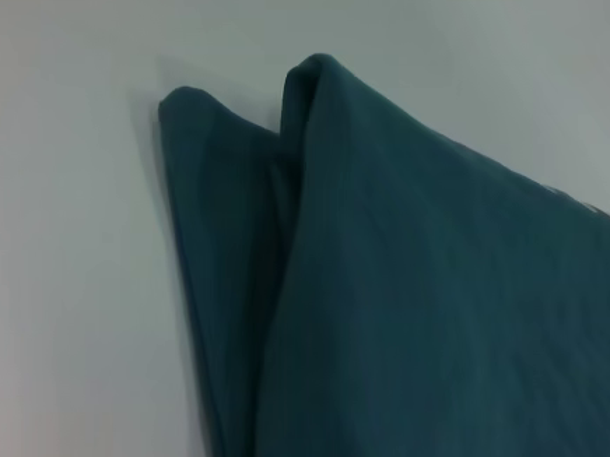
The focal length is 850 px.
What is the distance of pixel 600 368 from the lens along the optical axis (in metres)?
0.352

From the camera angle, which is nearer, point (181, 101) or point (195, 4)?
point (181, 101)

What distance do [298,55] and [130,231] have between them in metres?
0.195

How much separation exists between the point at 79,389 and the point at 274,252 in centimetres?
9.9

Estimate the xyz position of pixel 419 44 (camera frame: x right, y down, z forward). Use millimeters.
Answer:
(72, -118, 547)

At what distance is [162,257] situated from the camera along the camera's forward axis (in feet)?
0.888

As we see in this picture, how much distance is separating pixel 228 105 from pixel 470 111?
0.662ft

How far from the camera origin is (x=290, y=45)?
0.438m

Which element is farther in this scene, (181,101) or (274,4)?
(274,4)

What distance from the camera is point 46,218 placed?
0.253m

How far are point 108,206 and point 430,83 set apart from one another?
284 millimetres

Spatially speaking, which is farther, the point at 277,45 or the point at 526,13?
the point at 526,13

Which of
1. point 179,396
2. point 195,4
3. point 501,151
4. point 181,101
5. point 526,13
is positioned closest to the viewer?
point 179,396

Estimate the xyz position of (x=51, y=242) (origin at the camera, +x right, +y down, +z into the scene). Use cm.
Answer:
(-7.5, 0.4, 24.7)

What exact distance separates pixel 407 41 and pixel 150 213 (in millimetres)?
302

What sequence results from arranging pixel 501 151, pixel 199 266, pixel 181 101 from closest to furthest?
pixel 199 266 → pixel 181 101 → pixel 501 151

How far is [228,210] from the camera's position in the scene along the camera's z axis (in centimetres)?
30.0

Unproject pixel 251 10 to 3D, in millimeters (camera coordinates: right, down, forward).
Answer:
(-28, -114, 441)

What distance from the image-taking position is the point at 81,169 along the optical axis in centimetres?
27.8

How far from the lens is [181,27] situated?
38.5cm

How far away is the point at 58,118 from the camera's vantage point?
0.950ft

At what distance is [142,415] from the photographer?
224mm

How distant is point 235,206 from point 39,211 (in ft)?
0.244
